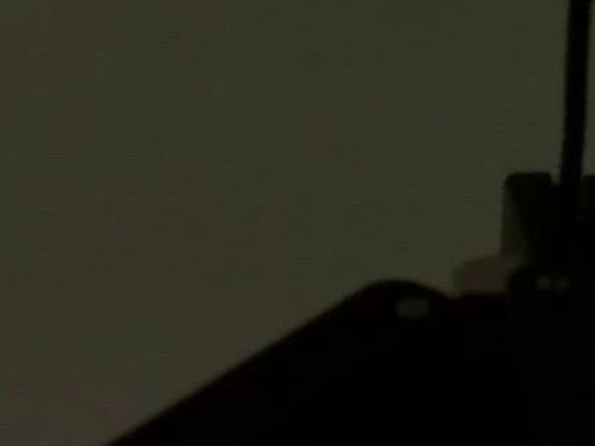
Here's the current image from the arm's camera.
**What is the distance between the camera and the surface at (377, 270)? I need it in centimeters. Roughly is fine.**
~26 cm.

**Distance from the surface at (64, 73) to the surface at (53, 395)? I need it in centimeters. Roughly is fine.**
~9 cm.

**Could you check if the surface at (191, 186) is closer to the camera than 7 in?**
No.

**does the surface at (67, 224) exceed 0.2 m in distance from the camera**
Yes.

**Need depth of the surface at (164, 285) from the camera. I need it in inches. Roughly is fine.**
~10 in.

